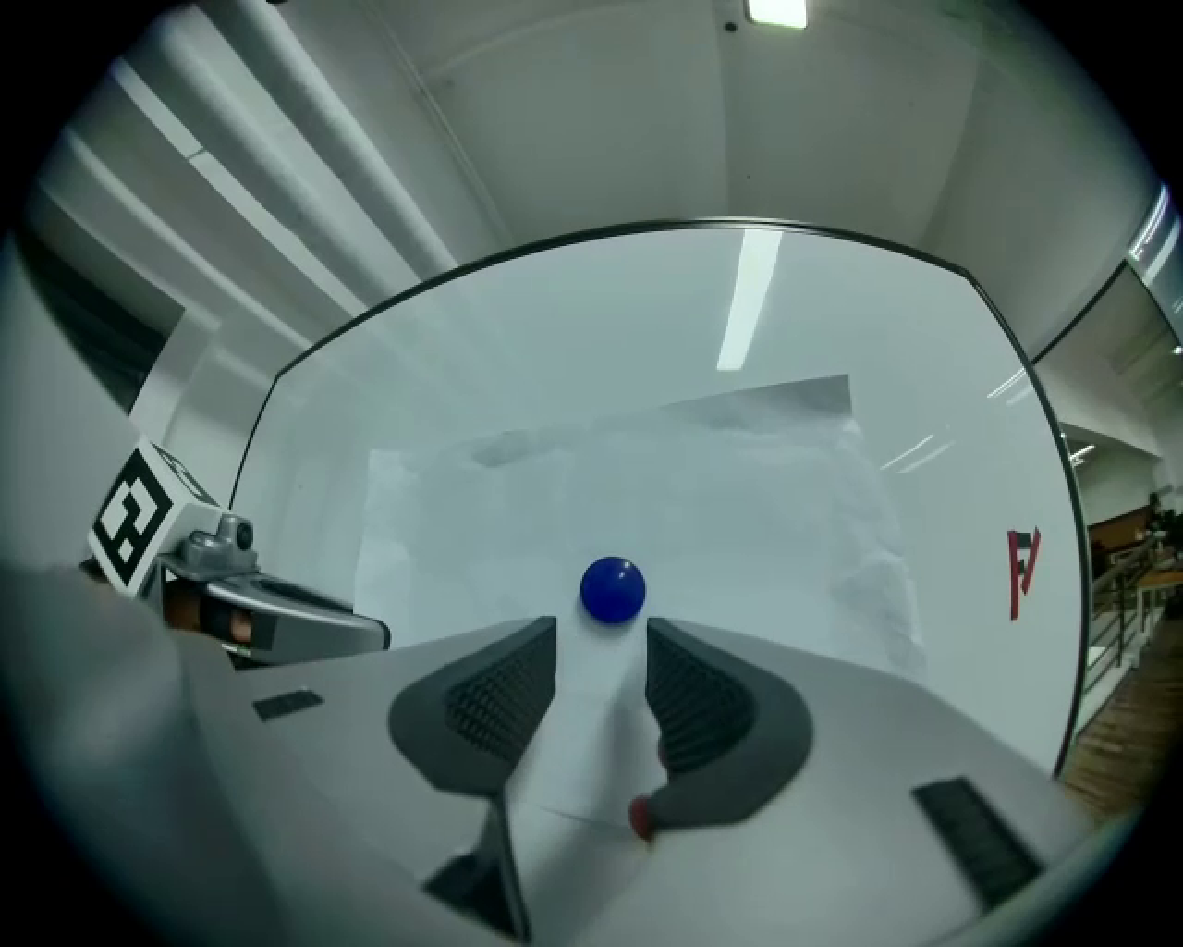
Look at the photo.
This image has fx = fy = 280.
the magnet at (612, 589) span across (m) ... 0.029
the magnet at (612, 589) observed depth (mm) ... 113
